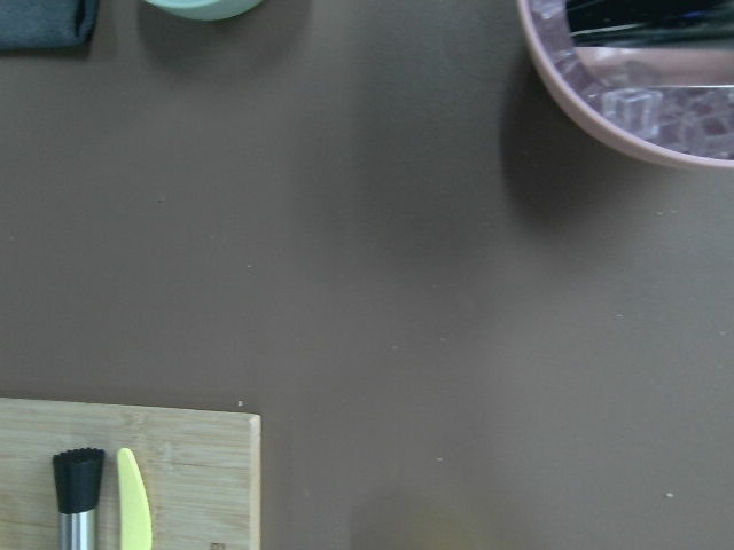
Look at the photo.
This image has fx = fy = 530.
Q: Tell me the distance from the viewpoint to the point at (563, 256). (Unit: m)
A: Approximately 0.342 m.
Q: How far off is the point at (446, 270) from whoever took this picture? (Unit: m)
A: It's about 0.355 m away.
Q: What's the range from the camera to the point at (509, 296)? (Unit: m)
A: Roughly 0.347 m.
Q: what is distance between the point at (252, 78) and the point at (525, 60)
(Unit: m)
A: They're about 0.192 m apart.
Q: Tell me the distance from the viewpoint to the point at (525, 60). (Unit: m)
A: It's about 0.352 m away.
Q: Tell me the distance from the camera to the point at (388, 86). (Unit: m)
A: The camera is 0.368 m from the point at (388, 86).
